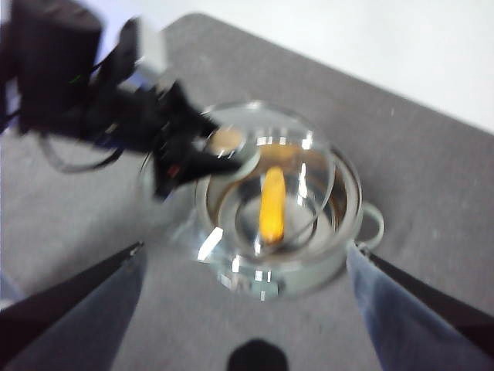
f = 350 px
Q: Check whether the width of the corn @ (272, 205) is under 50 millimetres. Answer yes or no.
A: yes
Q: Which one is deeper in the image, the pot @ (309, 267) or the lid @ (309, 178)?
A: lid
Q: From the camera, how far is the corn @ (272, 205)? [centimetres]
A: 53.0
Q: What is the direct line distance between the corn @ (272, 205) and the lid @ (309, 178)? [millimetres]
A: 79
